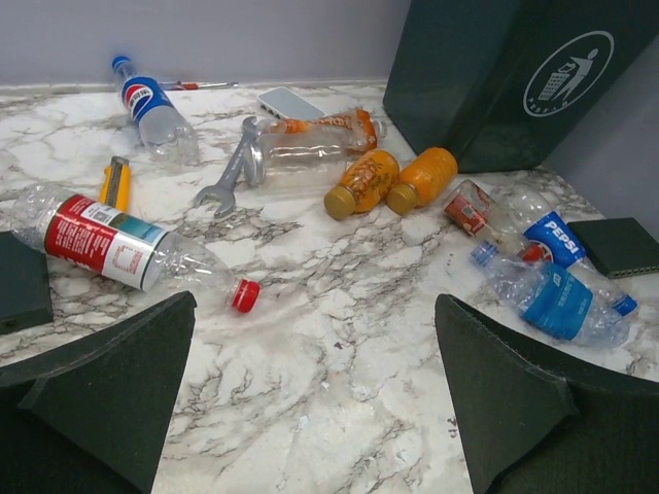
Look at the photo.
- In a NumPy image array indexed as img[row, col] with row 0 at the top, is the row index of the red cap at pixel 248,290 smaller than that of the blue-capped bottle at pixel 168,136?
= no
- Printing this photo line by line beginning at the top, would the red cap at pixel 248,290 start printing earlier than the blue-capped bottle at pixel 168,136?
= no
